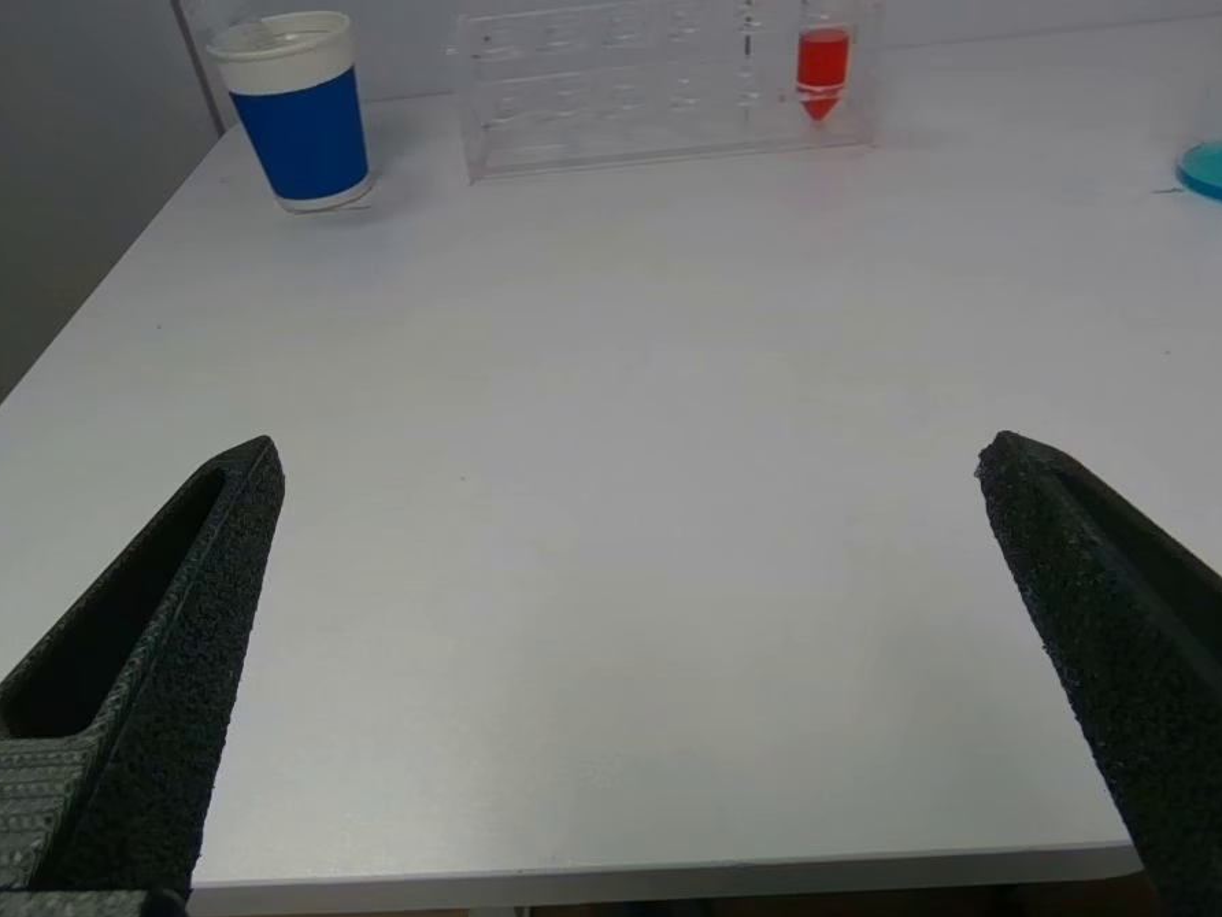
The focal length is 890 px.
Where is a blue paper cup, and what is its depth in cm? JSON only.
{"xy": [284, 56], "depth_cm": 45.8}
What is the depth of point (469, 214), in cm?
48.8
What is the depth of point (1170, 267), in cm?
37.2
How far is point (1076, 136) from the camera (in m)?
0.47
